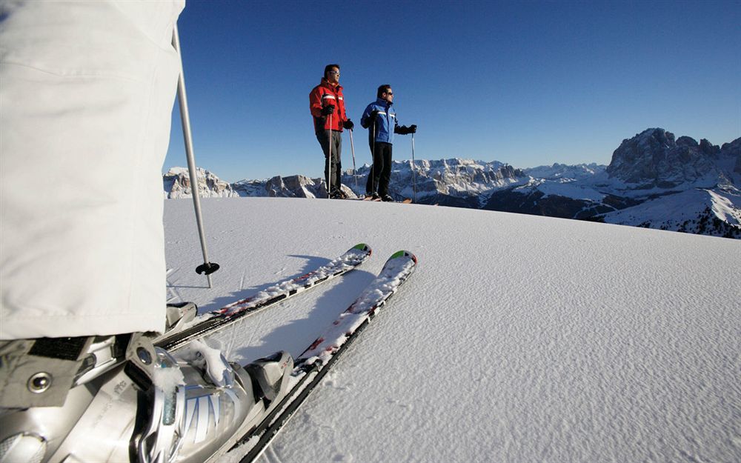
Measure the person standing on snow at (330,127) for me, longest side. 1.70 meters
will need to grip the person standing on snow at (330,127), how wide is it 0.49 meters
When you look at this picture and think about how far things are from the camera, which would you say is nearer, the metal ski pole shaft at (193,162) or the person standing on snow at (330,127)? The metal ski pole shaft
